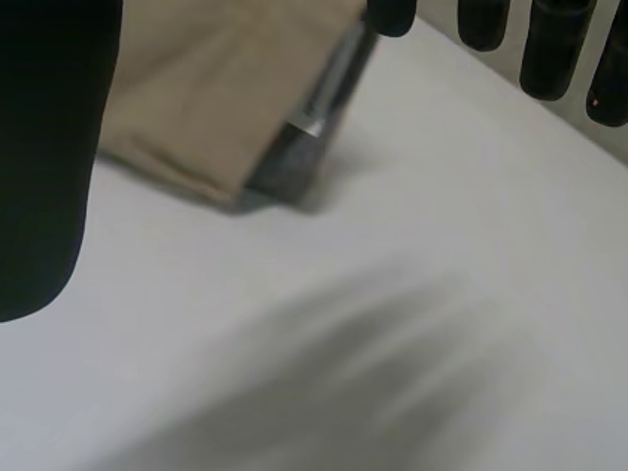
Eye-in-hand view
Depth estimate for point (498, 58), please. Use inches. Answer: 28.4 inches.
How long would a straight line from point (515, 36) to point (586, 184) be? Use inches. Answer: 9.5 inches.
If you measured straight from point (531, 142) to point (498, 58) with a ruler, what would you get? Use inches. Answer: 7.3 inches.
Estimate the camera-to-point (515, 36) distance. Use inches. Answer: 27.8 inches.
